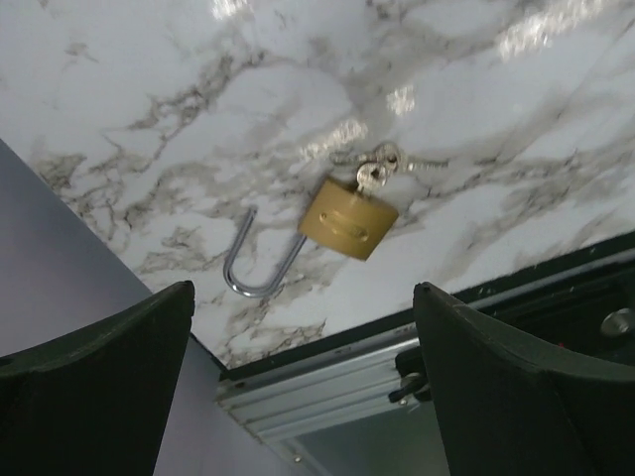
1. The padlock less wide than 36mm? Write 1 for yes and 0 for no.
0
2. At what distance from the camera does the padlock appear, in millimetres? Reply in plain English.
Around 266mm.
